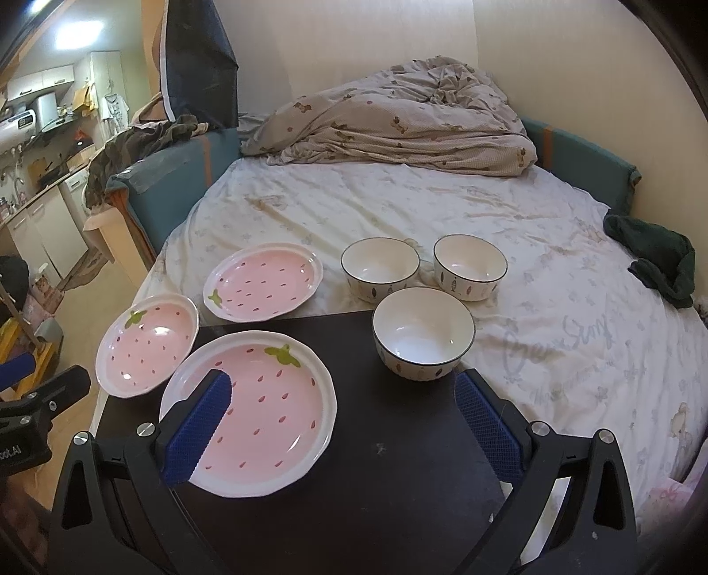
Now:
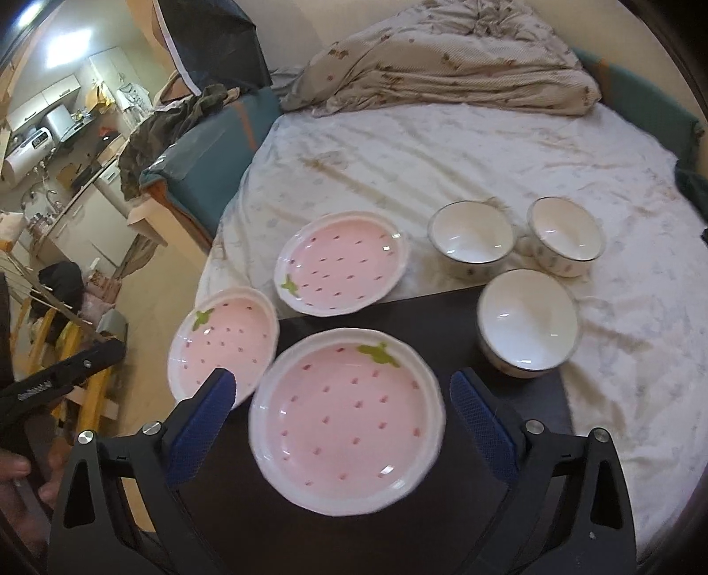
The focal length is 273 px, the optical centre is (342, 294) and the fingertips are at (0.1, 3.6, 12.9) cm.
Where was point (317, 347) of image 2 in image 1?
[228, 347]
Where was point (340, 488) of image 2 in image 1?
[237, 473]
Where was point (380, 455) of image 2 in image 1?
[278, 444]
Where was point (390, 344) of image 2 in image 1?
[294, 346]
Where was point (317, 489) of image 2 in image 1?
[216, 473]
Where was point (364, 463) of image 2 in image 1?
[262, 451]
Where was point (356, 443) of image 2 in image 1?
[257, 434]
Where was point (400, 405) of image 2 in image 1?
[299, 401]
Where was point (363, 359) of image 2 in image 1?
[269, 360]
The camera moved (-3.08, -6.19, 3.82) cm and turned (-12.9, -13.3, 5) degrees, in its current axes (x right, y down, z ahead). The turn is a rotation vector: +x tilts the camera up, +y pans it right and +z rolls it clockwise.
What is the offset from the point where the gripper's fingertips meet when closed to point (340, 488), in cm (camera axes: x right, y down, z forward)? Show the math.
Match in image 1: (237, 473)
Lens distortion: significant, but it mostly cancels in the depth
With the camera's turn undone = (237, 473) rotated by (12.9, 13.3, -5) degrees = (323, 393)
Disparity in y = 393 - 488 = -95 px
Pixels from centre = 393 - 294 = 99 px
Depth = (focal length * move down - pixels from centre * move ahead) / disparity = (273 * (-6.19) - 99 * 3.82) / (-95) = (-1689.87 - 378.18) / (-95) = -2068.05 / (-95) = 21.8 cm
Right of the camera ≈ -0.3 cm
Down from the camera ≈ 19.0 cm
Offset = (right, down, depth) - fingertips = (-0.3, 19.0, 21.8) - (0.1, 3.6, 12.9) = (-0.4, 15.4, 8.9) cm
Would closing now pinch that exact spot? no
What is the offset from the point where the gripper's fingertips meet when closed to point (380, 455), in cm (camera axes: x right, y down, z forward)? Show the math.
Match in image 1: (278, 444)
Lens distortion: significant, but it mostly cancels in the depth
With the camera's turn undone = (278, 444) rotated by (12.9, 13.3, -5) degrees = (355, 371)
Disparity in y = 371 - 455 = -84 px
Pixels from centre = 371 - 294 = 77 px
Depth = (focal length * move down - pixels from centre * move ahead) / disparity = (273 * (-6.19) - 77 * 3.82) / (-84) = (-1689.87 - 294.14) / (-84) = -1984.01 / (-84) = 23.6 cm
Right of the camera ≈ 3.8 cm
Down from the camera ≈ 16.0 cm
Offset = (right, down, depth) - fingertips = (3.8, 16.0, 23.6) - (0.1, 3.6, 12.9) = (3.7, 12.4, 10.7) cm
Would closing now pinch that exact spot? no
